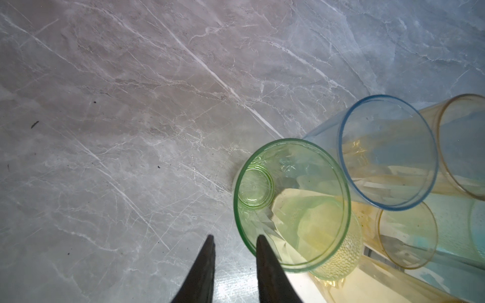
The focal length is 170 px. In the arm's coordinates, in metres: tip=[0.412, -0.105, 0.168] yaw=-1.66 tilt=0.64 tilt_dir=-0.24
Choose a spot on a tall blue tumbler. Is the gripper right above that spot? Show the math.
Tall blue tumbler: pixel (398, 181)
Where the gripper would land: (223, 205)
Error right in the image ≈ 0.145 m
Error up in the image ≈ 0.031 m
Image right, in the arm's axes = (cos(yaw), sin(yaw)) = (cos(-1.66), sin(-1.66)) = (-0.089, -0.996)
Image up, in the arm's axes = (-sin(yaw), cos(yaw)) = (0.996, -0.089)
Move = error right · image right + error up · image up = 0.145 · (-0.089, -0.996) + 0.031 · (0.996, -0.089) = (0.018, -0.147) m
New position = tip + move = (0.412, -0.105) + (0.018, -0.147) = (0.430, -0.252) m
Length of the move = √(0.018² + (-0.147)²) = 0.148 m
Lined up (within 0.02 m)? 0.148 ≥ 0.02, so no
